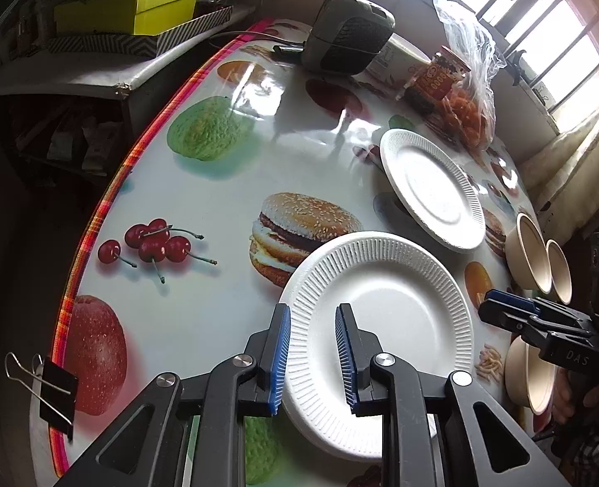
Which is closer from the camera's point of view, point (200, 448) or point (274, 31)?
point (200, 448)

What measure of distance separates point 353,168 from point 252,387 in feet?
0.730

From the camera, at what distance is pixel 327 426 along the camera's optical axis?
0.425 feet

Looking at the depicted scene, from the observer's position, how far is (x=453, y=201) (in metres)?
0.278

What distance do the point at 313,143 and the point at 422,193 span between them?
13.3 cm

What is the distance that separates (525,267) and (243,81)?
429 mm

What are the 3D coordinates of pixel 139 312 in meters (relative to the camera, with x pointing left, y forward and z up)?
(0.100, 0.133, -0.042)

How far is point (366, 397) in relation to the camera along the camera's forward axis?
6.2 centimetres

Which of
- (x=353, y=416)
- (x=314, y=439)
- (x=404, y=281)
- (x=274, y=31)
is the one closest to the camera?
(x=314, y=439)

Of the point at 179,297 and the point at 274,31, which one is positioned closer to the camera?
the point at 179,297

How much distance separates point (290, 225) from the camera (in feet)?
0.637

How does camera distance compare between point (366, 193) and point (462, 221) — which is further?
point (462, 221)

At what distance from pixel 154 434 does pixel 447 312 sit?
0.224m

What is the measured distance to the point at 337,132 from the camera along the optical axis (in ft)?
0.858

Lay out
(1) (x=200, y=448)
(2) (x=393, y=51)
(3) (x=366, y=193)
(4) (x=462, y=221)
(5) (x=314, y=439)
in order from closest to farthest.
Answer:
1. (1) (x=200, y=448)
2. (5) (x=314, y=439)
3. (3) (x=366, y=193)
4. (4) (x=462, y=221)
5. (2) (x=393, y=51)

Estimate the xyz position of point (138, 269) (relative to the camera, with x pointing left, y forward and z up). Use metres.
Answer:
(0.106, 0.143, -0.016)

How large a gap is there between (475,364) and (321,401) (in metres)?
0.182

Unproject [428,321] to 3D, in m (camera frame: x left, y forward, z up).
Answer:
(-0.112, 0.195, -0.068)

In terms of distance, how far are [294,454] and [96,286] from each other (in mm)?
170

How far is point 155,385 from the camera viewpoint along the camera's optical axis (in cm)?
6.2

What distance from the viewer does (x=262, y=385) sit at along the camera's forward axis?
0.071 metres

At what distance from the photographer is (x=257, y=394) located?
6.8 centimetres

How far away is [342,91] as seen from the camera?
0.310 metres
